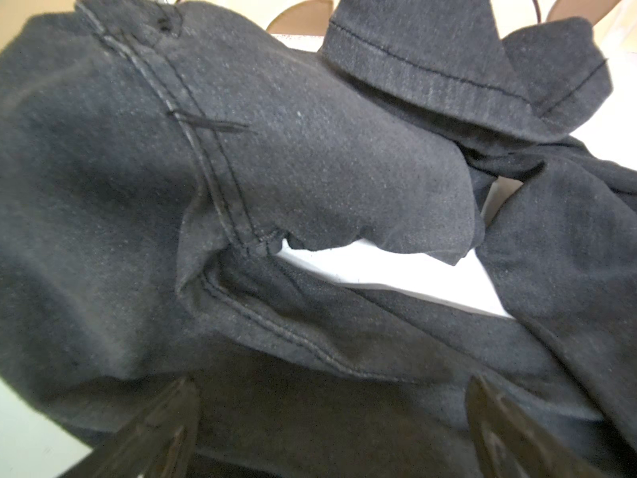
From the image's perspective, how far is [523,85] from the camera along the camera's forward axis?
11.5cm

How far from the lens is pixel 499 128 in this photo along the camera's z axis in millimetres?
110

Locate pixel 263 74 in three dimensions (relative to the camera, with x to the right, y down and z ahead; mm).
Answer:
(-19, -55, 96)

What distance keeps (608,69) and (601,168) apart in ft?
0.219

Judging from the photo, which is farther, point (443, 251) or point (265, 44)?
point (443, 251)

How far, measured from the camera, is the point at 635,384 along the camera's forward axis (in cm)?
10.3

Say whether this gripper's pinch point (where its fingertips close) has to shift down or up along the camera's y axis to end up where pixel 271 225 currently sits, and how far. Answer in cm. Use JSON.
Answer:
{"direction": "up", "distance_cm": 5.5}

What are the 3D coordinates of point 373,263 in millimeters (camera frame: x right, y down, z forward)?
(36, 15, 171)

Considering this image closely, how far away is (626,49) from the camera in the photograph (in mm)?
313

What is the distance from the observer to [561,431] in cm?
11.1

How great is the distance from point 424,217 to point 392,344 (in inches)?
2.33

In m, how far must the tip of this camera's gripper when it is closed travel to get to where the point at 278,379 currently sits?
0.033

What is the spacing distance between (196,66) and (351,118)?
0.056 meters

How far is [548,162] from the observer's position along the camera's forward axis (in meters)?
0.138

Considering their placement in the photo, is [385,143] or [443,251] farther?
[443,251]

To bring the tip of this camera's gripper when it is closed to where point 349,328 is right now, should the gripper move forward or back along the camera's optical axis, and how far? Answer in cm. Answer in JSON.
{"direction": "forward", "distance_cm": 3.0}

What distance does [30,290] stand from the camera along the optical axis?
0.102 meters

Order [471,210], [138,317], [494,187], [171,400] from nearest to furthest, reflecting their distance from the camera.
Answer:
1. [171,400]
2. [138,317]
3. [471,210]
4. [494,187]

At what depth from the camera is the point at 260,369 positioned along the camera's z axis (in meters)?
0.120

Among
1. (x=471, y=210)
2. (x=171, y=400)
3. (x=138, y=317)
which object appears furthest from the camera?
(x=471, y=210)

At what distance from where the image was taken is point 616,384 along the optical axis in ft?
0.341

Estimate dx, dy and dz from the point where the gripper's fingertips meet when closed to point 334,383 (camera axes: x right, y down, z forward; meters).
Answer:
(0.002, 0.009, 0.024)

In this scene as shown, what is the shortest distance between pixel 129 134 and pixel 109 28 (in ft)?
0.130

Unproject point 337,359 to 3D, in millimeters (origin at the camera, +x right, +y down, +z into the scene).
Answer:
(8, 45, 106)

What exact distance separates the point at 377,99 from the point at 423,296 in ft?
0.350

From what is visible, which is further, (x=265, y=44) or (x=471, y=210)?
(x=471, y=210)
